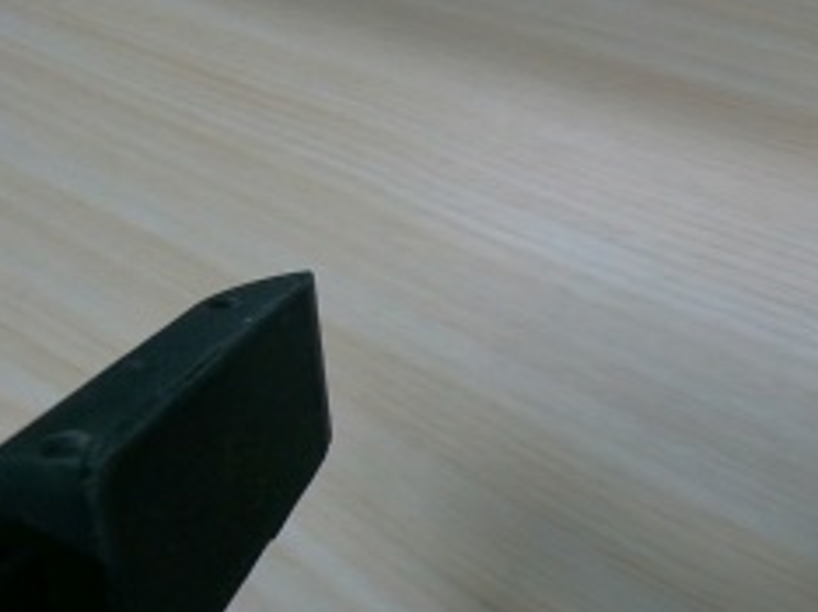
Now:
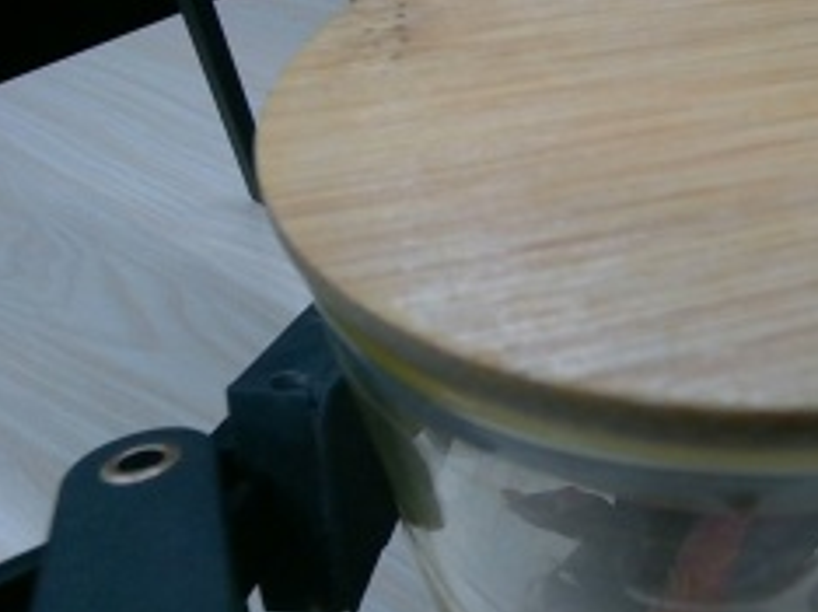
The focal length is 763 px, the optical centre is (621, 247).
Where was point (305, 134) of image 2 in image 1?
out of view
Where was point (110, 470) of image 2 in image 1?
on the gripper
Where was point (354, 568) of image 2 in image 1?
on the gripper
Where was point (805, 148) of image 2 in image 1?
out of view
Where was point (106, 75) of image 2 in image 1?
out of view
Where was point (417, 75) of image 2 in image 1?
out of view
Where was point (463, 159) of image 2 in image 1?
out of view
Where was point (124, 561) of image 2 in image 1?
on the gripper
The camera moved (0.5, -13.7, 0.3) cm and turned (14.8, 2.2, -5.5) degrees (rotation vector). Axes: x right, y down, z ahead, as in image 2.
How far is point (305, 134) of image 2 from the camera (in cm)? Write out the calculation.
Match in image 1: out of view, so can't triangulate
Estimated depth ≈ 5.7 cm
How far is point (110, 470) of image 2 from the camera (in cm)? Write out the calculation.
Match in image 1: it moves with the camera, so can't triangulate
Estimated depth ≈ 6.3 cm
